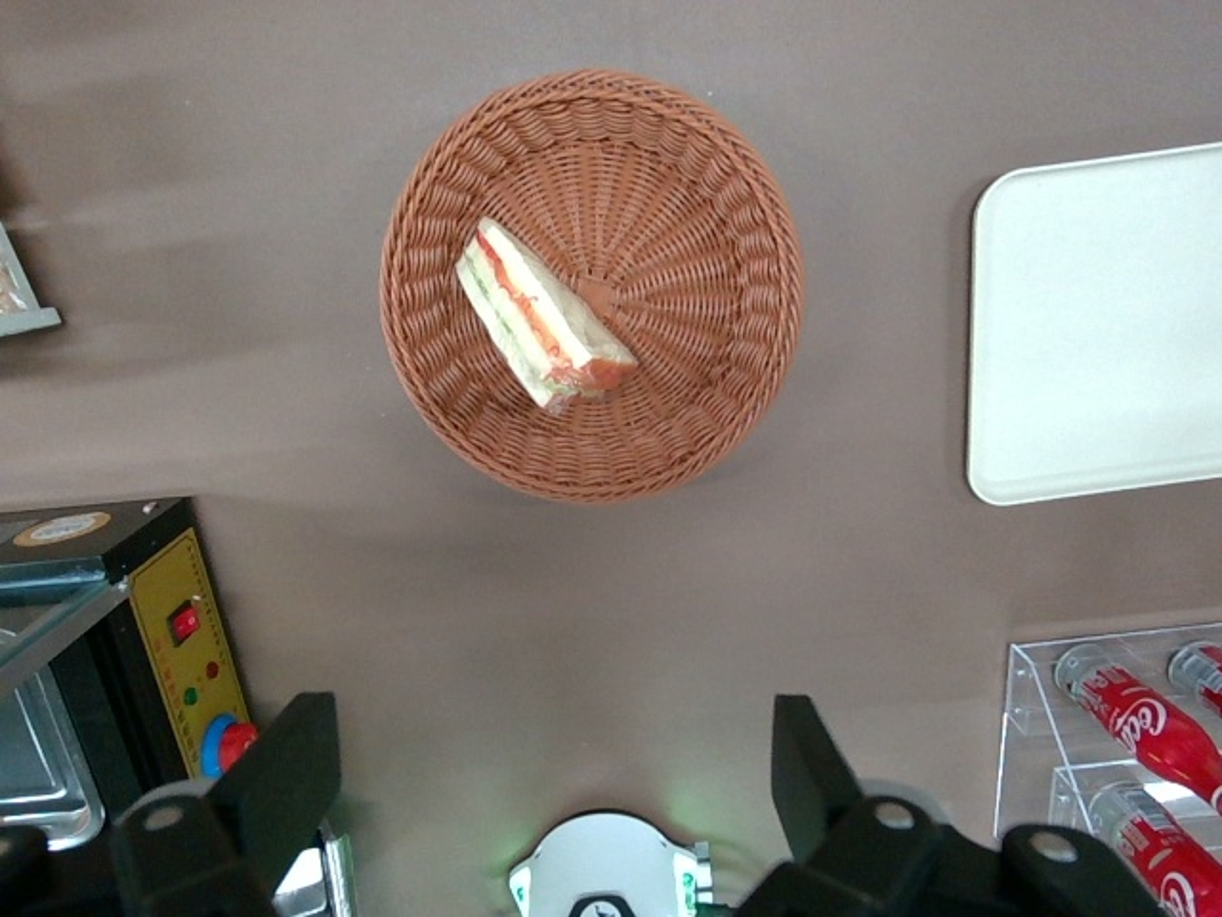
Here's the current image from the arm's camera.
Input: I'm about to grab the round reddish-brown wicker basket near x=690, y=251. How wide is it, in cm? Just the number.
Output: 29.0
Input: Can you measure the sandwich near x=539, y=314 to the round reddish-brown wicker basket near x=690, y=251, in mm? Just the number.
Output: 140
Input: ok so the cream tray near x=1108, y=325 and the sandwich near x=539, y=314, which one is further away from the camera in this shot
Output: cream tray
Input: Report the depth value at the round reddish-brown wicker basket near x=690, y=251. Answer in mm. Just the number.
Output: 544
